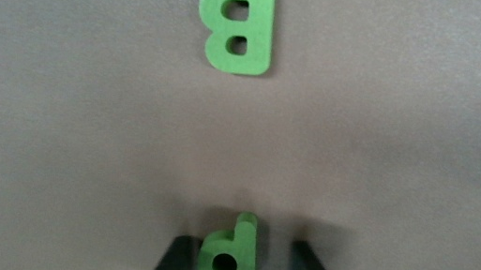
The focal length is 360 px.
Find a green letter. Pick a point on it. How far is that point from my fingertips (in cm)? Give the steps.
Where the fingertips would meet: pixel (242, 269), depth ≈ 16.4 cm
Green letter: pixel (230, 32), depth ≈ 12.4 cm
Ahead = object depth - fingertip depth = 12.4 - 16.4 = -4.0 cm
Right of the fingertips ≈ -0.2 cm
Down from the fingertips ≈ -9.6 cm
Total distance = sqrt(ahead^2 + right^2 + down^2) = sqrt((-4.0)^2 + (-0.2)^2 + (-9.6)^2) = 10.4 cm
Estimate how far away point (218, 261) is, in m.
0.153
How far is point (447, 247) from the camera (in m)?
0.145
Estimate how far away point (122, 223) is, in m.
0.155
